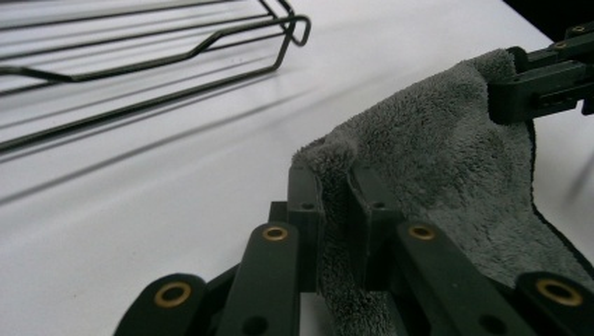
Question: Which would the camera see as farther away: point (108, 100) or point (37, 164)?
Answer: My answer is point (108, 100).

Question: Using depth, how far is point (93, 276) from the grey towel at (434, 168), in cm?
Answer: Estimated: 15.8 cm.

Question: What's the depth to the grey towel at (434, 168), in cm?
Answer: 14.8 cm, roughly.

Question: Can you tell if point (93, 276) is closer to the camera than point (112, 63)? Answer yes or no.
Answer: yes

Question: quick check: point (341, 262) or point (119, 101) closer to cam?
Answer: Going with point (341, 262).

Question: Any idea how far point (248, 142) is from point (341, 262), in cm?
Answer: Best guess: 10.1 cm.

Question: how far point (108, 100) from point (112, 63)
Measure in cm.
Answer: About 2.8 cm apart.

